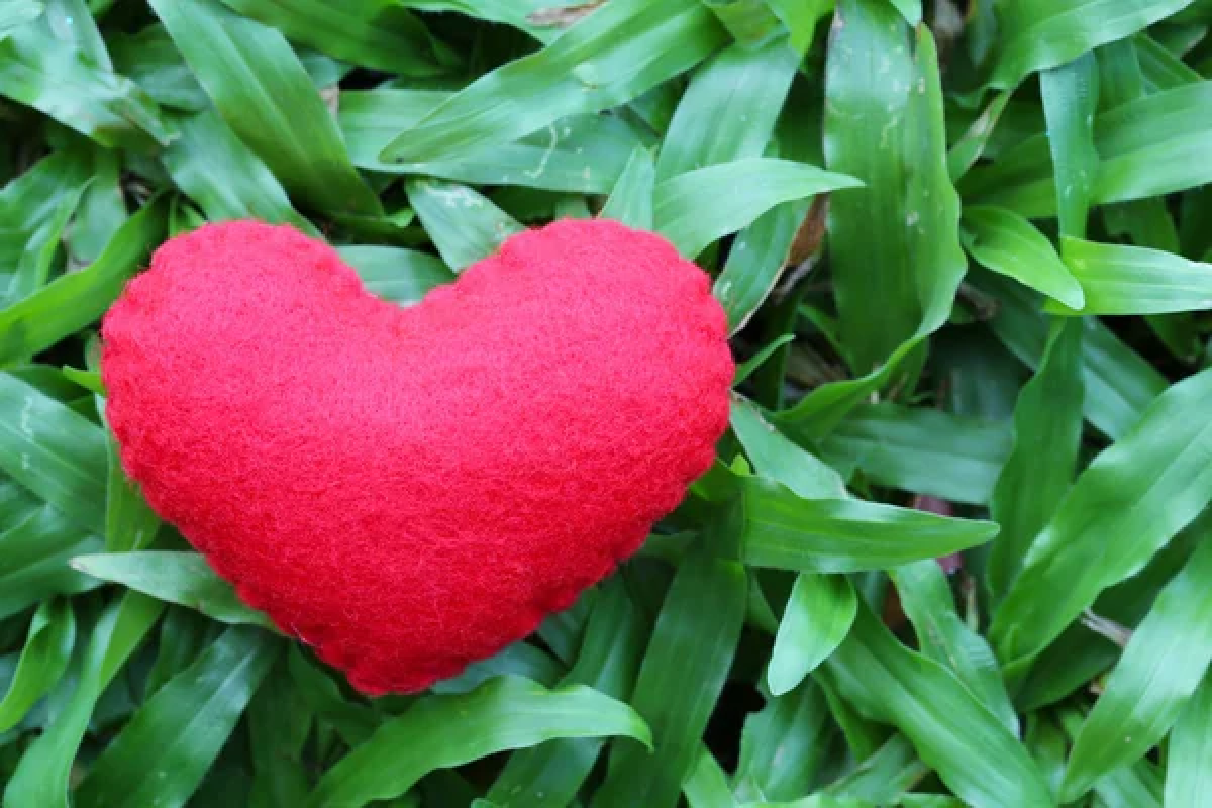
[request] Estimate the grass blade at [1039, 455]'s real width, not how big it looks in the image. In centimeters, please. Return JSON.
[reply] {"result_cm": 0.9}
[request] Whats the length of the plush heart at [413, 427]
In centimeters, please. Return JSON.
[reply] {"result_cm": 7.4}
